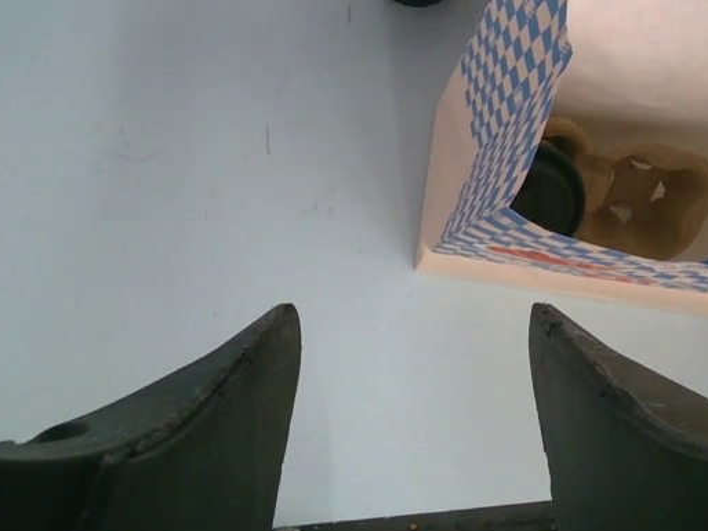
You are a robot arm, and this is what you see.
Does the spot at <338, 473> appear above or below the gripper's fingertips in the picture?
below
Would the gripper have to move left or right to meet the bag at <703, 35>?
right
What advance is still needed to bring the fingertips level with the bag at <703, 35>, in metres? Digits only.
0.244
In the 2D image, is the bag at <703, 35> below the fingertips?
no
